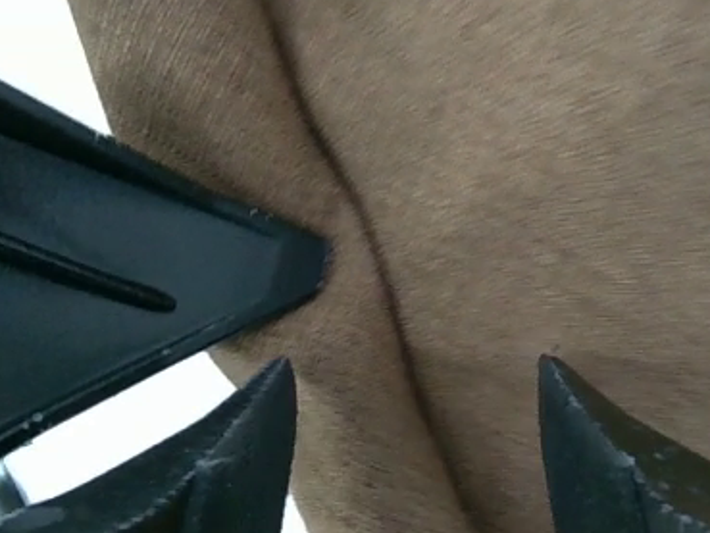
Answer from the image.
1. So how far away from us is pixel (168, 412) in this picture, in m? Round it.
Approximately 0.25 m
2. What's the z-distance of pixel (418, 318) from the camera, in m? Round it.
Approximately 0.17 m
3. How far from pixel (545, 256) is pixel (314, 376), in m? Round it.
Approximately 0.06 m
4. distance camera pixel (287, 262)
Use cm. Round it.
Approximately 16 cm
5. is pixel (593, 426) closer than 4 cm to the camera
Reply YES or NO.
NO
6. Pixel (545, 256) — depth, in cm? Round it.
Approximately 15 cm
